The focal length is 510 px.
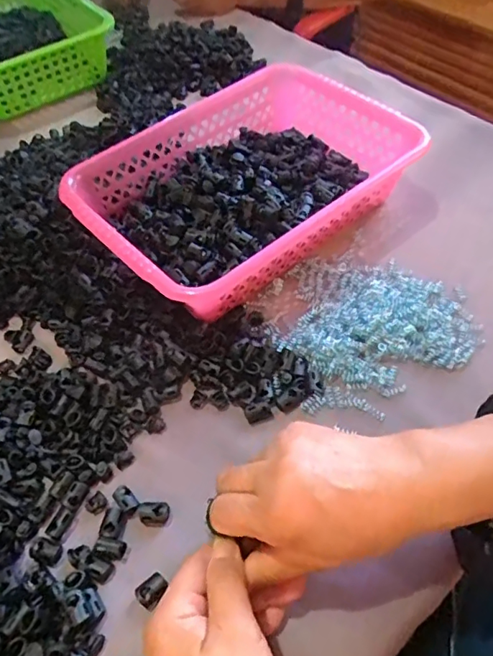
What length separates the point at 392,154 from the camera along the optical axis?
20.58 inches

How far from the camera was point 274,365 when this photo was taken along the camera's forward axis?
403 millimetres

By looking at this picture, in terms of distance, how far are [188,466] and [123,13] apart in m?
0.80

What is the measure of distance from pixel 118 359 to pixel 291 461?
0.21m

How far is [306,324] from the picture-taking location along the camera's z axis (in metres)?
0.44

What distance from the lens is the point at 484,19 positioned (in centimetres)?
132.3

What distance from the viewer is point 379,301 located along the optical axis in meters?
0.44

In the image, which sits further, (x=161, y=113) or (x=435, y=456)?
(x=161, y=113)

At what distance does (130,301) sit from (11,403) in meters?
0.13

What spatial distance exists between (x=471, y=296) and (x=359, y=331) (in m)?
0.12

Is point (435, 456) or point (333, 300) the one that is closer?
point (435, 456)

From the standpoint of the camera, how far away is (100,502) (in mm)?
359

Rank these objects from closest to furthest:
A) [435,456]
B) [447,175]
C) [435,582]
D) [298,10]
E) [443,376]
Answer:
[435,456] → [435,582] → [443,376] → [447,175] → [298,10]

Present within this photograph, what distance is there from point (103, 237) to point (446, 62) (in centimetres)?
141.8

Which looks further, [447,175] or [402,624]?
[447,175]

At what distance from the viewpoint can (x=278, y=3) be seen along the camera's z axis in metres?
0.87

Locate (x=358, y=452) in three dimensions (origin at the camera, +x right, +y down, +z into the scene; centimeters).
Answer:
(6.5, 7.2, 29.2)

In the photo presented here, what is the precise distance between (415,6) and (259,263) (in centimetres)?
144.9

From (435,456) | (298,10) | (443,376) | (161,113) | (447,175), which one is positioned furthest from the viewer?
(298,10)

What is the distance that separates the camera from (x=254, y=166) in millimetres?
533

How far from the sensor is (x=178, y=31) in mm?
744

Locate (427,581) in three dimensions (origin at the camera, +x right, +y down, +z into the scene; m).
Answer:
(0.114, 0.160, 0.319)

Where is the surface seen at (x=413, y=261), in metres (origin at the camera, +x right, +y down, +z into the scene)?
(0.161, -0.064, 0.488)
